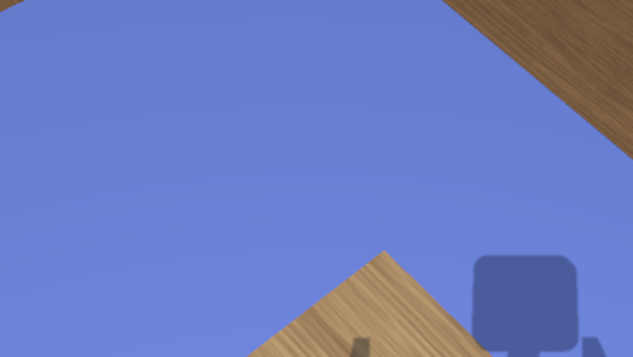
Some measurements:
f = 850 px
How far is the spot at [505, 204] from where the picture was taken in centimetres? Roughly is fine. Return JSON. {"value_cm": 50}
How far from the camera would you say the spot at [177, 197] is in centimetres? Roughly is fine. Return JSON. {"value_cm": 53}
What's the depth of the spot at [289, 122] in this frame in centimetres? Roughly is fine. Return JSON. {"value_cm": 55}
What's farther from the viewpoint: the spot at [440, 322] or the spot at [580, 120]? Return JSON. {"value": "spot at [580, 120]"}
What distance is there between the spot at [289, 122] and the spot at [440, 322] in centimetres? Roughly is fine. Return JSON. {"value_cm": 17}
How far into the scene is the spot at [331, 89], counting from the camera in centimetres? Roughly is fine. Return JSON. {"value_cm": 56}
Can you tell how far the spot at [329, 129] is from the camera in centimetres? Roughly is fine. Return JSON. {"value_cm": 55}
